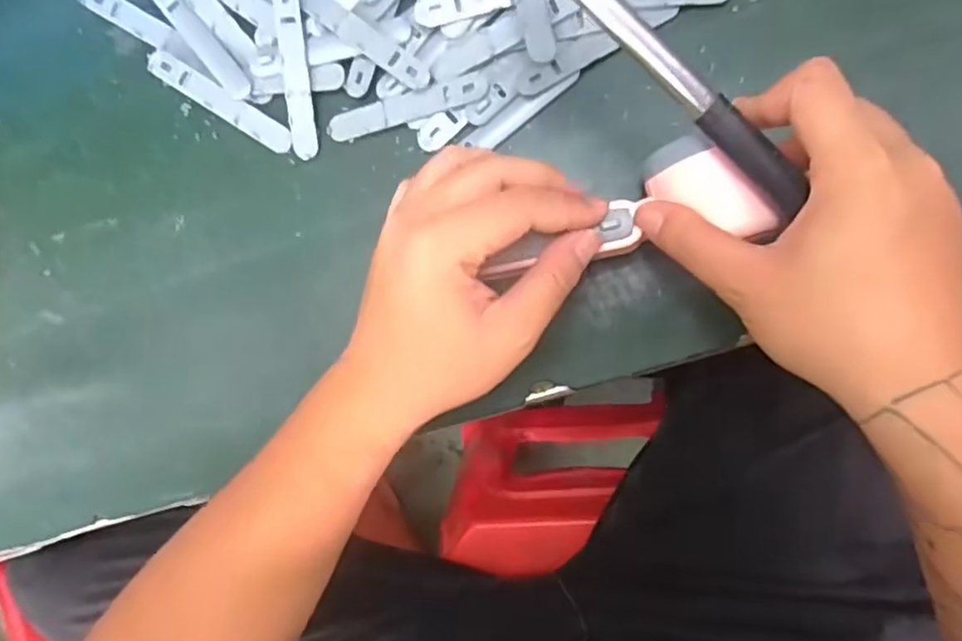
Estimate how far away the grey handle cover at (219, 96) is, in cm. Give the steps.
Edge pixels: (147, 56), (290, 146)
Real size ≈ 9.9 cm
Size in the image = √((290 − 147)² + (146 − 56)²) = 169 px
Focal length ≈ 650 px
Distance = focal length × real size ÷ size in the image = 650 × 9.9 ÷ 169 = 38.1 cm
